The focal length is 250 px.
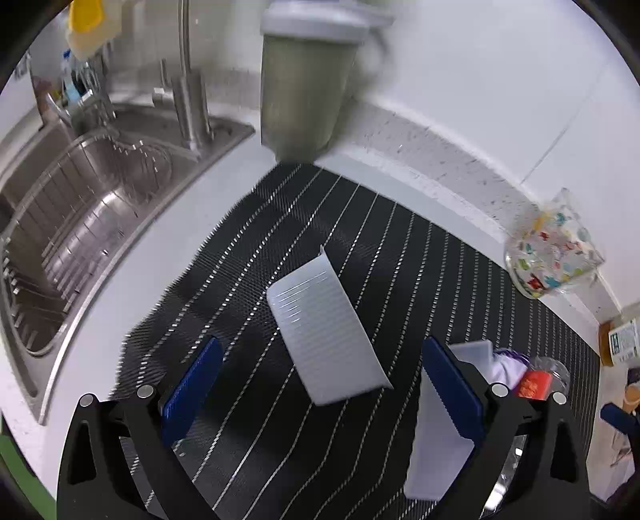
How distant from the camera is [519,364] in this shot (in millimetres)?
128

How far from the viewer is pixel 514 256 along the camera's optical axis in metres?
0.208

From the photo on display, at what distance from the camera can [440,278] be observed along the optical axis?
198 mm

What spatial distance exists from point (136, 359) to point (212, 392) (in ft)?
0.179

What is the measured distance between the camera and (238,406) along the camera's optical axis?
0.126m

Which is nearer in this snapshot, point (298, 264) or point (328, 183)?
point (298, 264)

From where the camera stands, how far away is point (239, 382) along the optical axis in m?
0.133

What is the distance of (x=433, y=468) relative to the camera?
10.5 cm

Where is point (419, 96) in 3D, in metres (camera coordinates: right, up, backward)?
(0.101, 0.183, -0.196)

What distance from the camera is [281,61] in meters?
0.140

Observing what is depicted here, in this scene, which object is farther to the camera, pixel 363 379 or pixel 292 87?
pixel 292 87

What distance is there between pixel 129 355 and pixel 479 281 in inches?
11.58

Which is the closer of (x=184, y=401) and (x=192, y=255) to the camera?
(x=184, y=401)

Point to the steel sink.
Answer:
(80,224)

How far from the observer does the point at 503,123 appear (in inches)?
6.64

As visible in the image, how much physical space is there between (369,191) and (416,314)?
0.414 feet

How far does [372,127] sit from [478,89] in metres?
0.131

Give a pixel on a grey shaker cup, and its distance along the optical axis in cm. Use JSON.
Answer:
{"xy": [304, 80], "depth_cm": 15.7}

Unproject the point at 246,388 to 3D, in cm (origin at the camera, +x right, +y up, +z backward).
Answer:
(-4.6, -7.1, -13.2)
